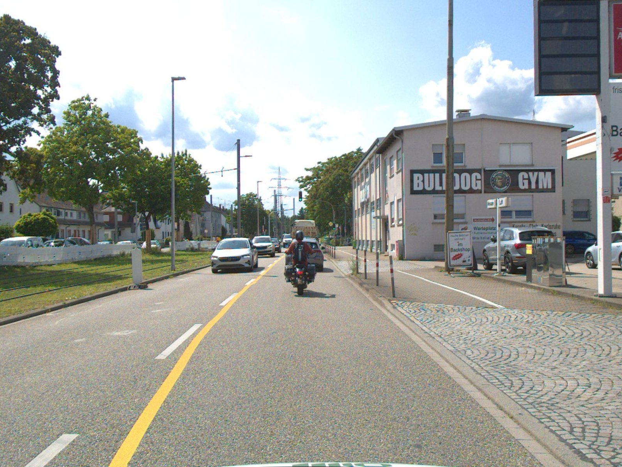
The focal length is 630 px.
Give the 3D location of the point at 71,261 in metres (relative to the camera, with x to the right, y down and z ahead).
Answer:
(-14.59, 1.65, 38.18)

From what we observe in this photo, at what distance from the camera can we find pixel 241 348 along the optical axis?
27.4 feet

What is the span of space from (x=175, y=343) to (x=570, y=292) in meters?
9.63

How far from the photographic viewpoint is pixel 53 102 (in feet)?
107

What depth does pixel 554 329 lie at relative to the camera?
971 cm

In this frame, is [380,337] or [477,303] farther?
[477,303]

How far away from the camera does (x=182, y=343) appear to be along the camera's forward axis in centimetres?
860

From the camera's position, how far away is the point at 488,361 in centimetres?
743

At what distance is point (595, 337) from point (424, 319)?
10.2ft

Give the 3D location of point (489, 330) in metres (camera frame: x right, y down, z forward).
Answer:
(2.76, 1.43, 9.72)

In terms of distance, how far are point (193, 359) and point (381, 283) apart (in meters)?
12.0

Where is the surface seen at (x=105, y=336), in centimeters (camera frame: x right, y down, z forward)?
(-306, 146, 936)

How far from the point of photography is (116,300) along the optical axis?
1537 cm

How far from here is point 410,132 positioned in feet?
123

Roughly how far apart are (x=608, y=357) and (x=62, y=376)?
631 centimetres

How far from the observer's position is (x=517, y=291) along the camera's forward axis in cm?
1530

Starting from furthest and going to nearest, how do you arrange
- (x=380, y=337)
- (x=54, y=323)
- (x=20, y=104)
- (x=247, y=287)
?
(x=20, y=104) → (x=247, y=287) → (x=54, y=323) → (x=380, y=337)

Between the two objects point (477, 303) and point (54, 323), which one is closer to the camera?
point (54, 323)

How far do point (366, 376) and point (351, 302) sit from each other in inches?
301

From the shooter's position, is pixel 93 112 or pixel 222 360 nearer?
pixel 222 360

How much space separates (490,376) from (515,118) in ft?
109

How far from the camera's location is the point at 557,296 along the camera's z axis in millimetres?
13904

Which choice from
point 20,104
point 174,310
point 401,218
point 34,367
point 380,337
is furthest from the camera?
point 401,218
